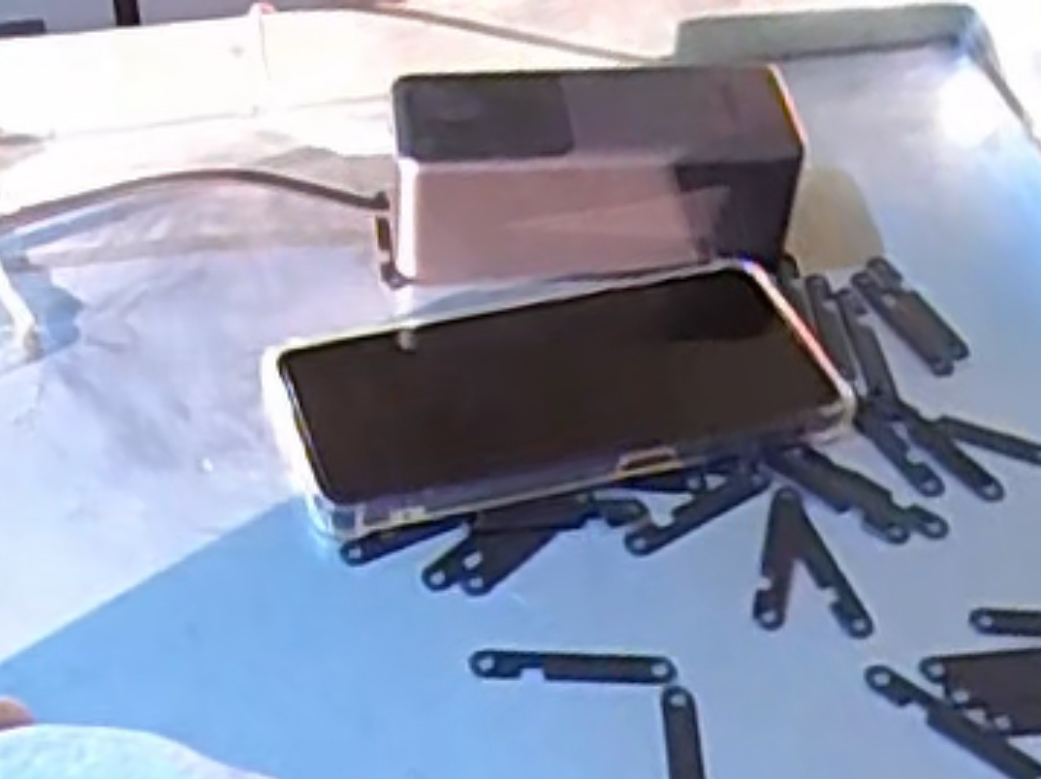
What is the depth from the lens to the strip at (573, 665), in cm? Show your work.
Edge pixels: (469, 663), (677, 672)
Real size across the view ≈ 5.4 cm
Size in pixels = sqrt((677 - 469)^2 + (672 - 663)^2) = 208 px
Focal length ≈ 1640 px
Distance from the camera = focal length * real size / size in pixels = 1640 * 5.4 / 208 = 42.6 cm
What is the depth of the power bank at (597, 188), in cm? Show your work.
Edge pixels: (396, 181), (803, 166)
Real size across the view ≈ 13.5 cm
Size in pixels = sqrt((803 - 396)^2 + (181 - 166)^2) = 407 px
Distance from the camera = focal length * real size / size in pixels = 1640 * 13.5 / 407 = 54.4 cm
